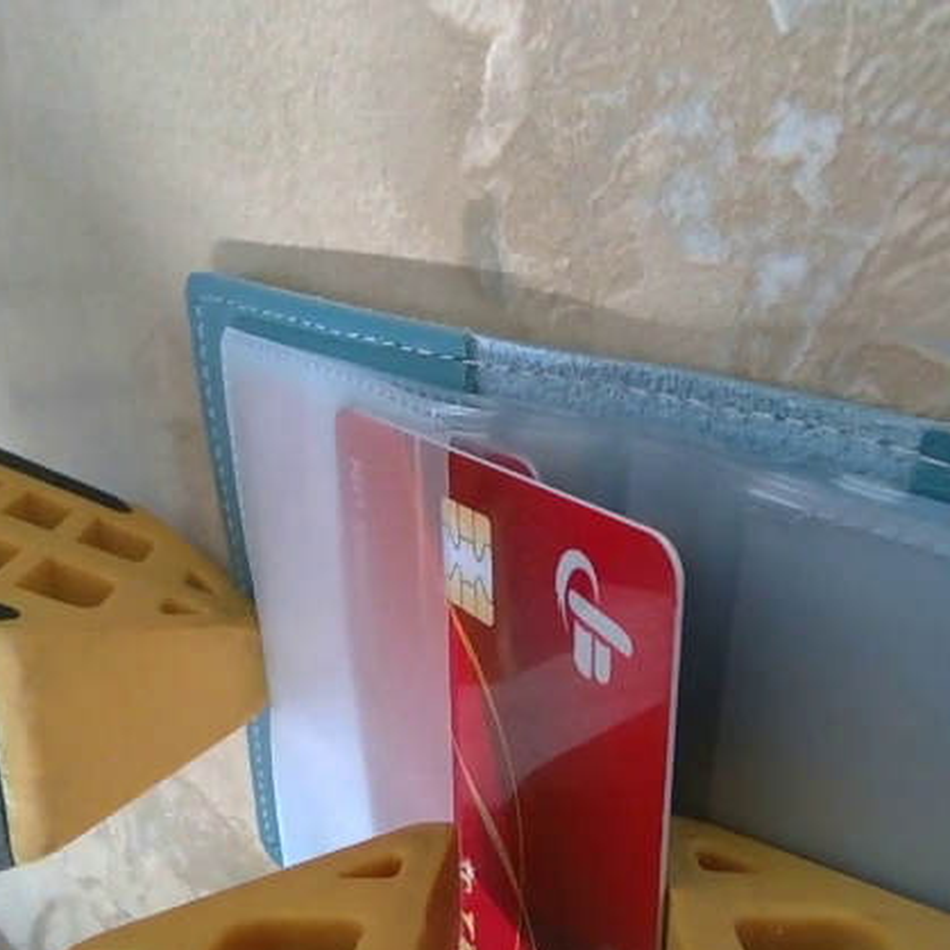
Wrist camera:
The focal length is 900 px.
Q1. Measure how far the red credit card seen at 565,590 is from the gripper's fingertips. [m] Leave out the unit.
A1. 0.035

